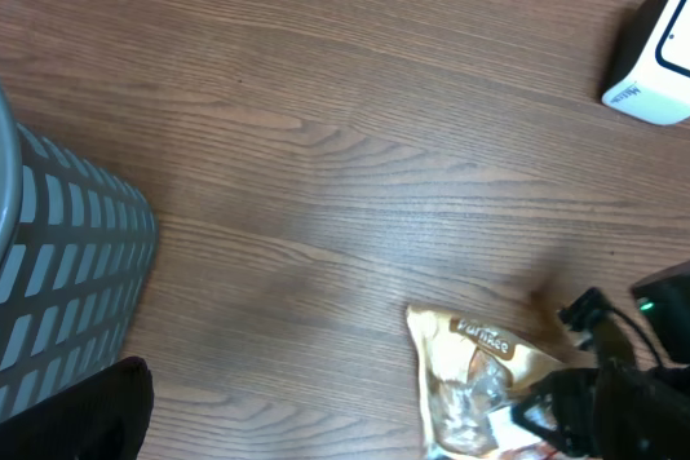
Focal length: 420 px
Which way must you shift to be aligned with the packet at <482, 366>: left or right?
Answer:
Right.
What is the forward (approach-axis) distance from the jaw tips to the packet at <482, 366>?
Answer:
Approximately 9.7 inches.
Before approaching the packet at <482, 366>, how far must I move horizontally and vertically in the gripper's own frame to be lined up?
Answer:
4.5 inches to the right / 9.0 inches down.
